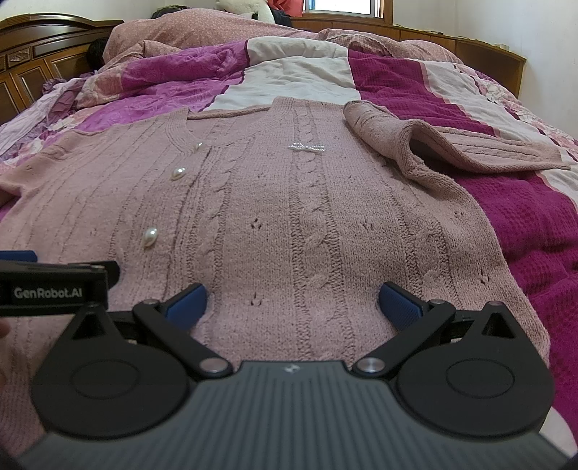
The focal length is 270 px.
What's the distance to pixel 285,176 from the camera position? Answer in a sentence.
The z-distance from the camera to pixel 285,176 is 20.1 cm.
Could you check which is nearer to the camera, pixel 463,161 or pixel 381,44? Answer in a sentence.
Depth-wise, of pixel 463,161 and pixel 381,44, the nearer is pixel 463,161.
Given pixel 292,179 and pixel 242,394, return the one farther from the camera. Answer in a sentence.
Depth comparison of pixel 292,179 and pixel 242,394: the farther is pixel 292,179.
